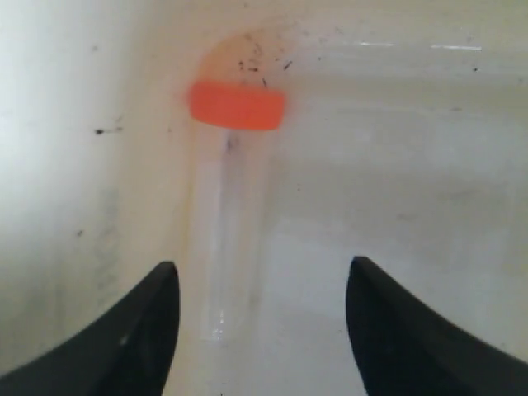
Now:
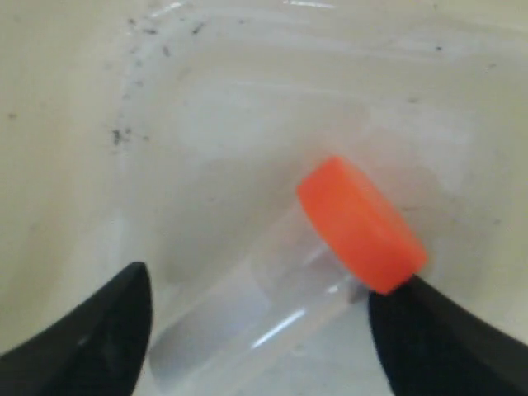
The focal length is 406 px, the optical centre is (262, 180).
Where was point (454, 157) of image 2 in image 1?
[493, 160]
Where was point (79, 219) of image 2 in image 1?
[212, 211]
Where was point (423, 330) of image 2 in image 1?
on the gripper
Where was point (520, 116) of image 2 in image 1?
out of view
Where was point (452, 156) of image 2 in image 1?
[491, 159]
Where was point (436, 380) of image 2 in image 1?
on the gripper
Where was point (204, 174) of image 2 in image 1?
[299, 177]
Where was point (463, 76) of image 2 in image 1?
[495, 99]
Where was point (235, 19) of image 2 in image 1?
[322, 68]
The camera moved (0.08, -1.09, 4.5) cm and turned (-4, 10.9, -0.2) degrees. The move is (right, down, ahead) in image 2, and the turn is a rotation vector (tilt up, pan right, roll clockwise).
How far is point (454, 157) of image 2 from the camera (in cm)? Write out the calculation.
In image 1: (493, 160)
Lens distortion: small
Without the rotation = (493, 160) rotated by (4, -10.9, 0.2) degrees = (401, 135)
Parallax in x = 401 - 454 = -53 px
Pixels from centre = 401 - 262 = 139 px
Depth = (focal length · move right - pixels from centre · move ahead) / parallax = (406 · 0.08 - 139 · 4.5) / (-53) = (32.48 - 625.5) / (-53) = -593.02 / (-53) = 11.2 cm
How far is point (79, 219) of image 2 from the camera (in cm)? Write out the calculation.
In image 1: (212, 211)
Lens distortion: small
Without the rotation = (212, 211) rotated by (4, -10.9, 0.2) degrees = (131, 183)
Parallax in x = 131 - 79 = 52 px
Pixels from centre = 131 - 262 = -131 px
Depth = (focal length · move right - pixels from centre · move ahead) / parallax = (406 · 0.08 - (-131) · 4.5) / 52 = (32.48 - (-589.5)) / 52 = 621.98 / 52 = 12.0 cm
